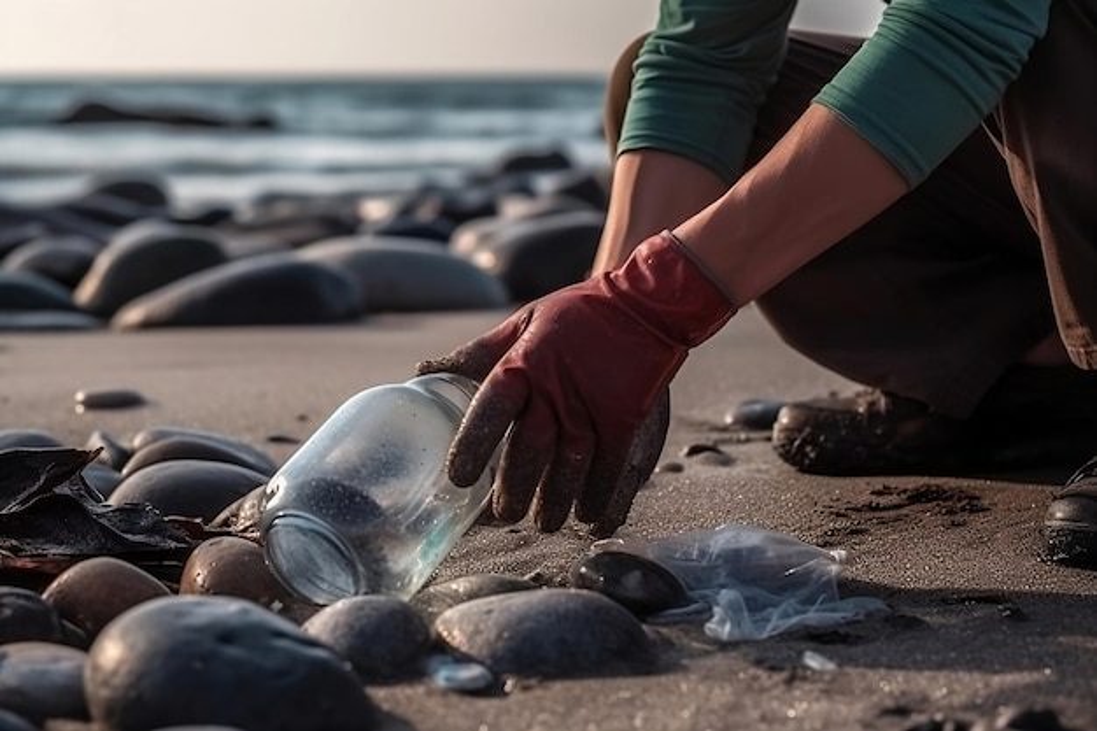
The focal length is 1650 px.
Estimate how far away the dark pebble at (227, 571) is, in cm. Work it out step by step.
Edge pixels: (179, 581), (289, 597)
True size ≈ 14.0 cm
Apparent size = √((289 - 179)² + (597 - 581)²) = 111 px
Depth = focal length × true size / apparent size = 1650 × 14.0 / 111 = 208.1 cm
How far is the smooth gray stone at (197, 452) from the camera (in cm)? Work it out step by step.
Edge pixels: (122, 470), (273, 469)
True size ≈ 27.4 cm
Apparent size = √((273 - 122)² + (470 - 469)²) = 151 px
Depth = focal length × true size / apparent size = 1650 × 27.4 / 151 = 299.4 cm
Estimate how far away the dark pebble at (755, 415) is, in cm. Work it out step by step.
Edge pixels: (725, 421), (786, 404)
True size ≈ 13.6 cm
Apparent size = √((786 - 725)² + (421 - 404)²) = 63 px
Depth = focal length × true size / apparent size = 1650 × 13.6 / 63 = 356.2 cm
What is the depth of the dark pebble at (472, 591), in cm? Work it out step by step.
Edge pixels: (422, 614), (533, 579)
True size ≈ 14.8 cm
Apparent size = √((533 - 422)² + (614 - 579)²) = 116 px
Depth = focal length × true size / apparent size = 1650 × 14.8 / 116 = 210.5 cm
